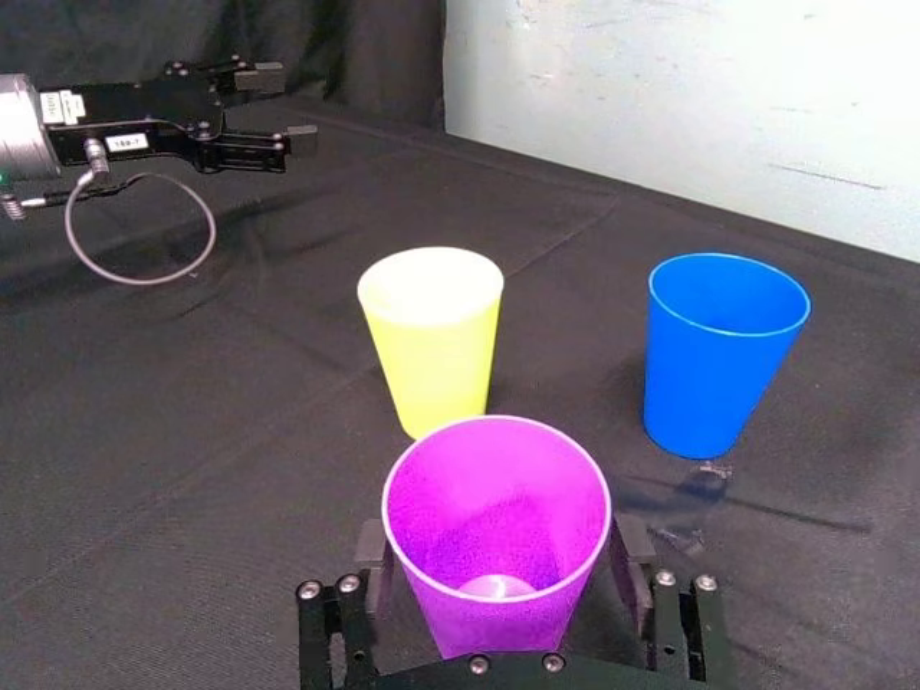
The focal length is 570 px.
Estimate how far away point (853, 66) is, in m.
0.581
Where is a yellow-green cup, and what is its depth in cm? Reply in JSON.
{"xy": [429, 301], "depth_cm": 28.0}
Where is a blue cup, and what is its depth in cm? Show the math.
Position in the image: (726, 315)
Edges: (724, 453), (730, 254)
Apparent span = sqrt((730 - 724)**2 + (453 - 254)**2) = 199 px
Actual span ~ 9.3 cm
Distance from the camera = focal length * actual span / apparent span = 570 * 9.3 / 199 = 26.6 cm
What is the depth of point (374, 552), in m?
0.160
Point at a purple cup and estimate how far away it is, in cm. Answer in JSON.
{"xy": [496, 503], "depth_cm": 20.6}
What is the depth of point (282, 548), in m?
0.243
